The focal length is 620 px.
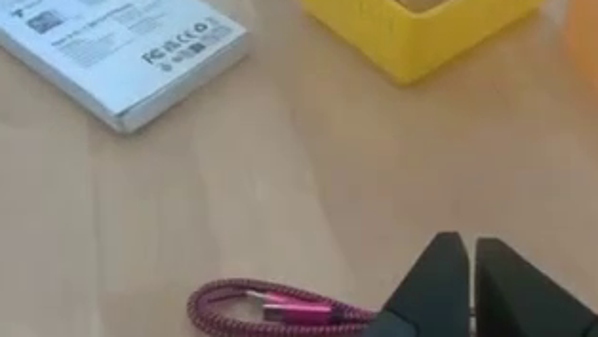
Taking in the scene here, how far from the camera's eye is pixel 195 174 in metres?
0.293

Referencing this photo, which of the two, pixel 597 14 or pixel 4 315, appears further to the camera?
pixel 597 14

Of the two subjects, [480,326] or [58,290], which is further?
[58,290]

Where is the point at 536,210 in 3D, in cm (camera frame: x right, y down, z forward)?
(11.1, 2.0, 27.7)

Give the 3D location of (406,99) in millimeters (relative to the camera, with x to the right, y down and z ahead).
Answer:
(58, -36, 325)

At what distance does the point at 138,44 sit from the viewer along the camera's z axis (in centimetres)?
32.8

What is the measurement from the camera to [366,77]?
0.336 meters

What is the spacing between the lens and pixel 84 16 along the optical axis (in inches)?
13.41

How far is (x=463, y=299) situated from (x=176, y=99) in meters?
0.261

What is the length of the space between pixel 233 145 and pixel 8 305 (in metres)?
0.111

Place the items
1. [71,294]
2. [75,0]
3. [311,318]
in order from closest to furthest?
[311,318] < [71,294] < [75,0]

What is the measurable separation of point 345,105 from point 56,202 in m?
0.138

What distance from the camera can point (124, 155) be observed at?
0.301 m

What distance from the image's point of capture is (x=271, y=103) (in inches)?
12.70

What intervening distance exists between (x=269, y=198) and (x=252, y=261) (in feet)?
0.109

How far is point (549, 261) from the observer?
25.8 cm

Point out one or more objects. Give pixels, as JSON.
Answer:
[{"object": "braided cord", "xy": [273, 307]}]

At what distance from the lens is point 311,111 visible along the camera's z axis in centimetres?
31.9
